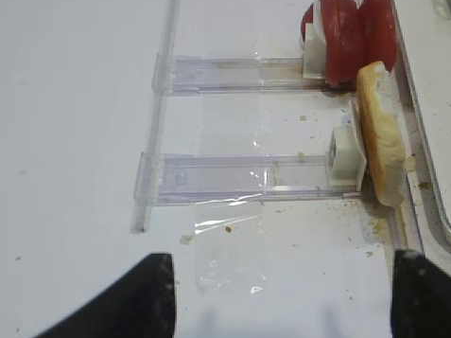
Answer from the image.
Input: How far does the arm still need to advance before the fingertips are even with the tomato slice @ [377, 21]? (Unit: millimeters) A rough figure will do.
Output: ~255 millimetres
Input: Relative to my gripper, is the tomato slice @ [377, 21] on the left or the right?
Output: right
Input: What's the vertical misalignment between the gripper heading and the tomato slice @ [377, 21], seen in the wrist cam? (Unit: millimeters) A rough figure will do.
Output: up: 52 millimetres
